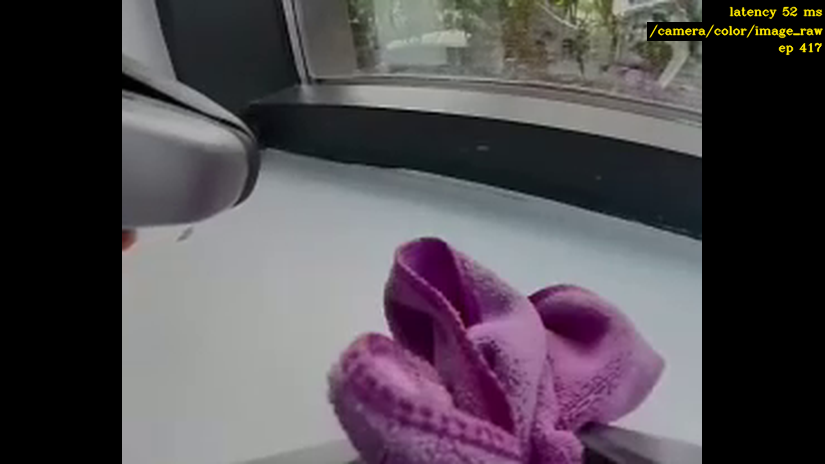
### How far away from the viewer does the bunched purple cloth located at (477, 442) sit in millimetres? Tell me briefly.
Roughly 66 mm.

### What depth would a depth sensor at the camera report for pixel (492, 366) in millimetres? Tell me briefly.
Maybe 84 mm.

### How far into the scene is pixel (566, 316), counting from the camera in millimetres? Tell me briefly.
It's roughly 103 mm from the lens.

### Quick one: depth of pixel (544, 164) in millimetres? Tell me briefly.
Close to 204 mm.

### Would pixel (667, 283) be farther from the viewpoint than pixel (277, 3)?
No.

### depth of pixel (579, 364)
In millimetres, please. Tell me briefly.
I'd say 91 mm.

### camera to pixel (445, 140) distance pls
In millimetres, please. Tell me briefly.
Roughly 242 mm from the viewpoint.

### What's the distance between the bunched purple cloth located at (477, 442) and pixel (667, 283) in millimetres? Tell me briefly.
Close to 135 mm.

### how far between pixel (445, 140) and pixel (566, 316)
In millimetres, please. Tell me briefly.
approx 171 mm

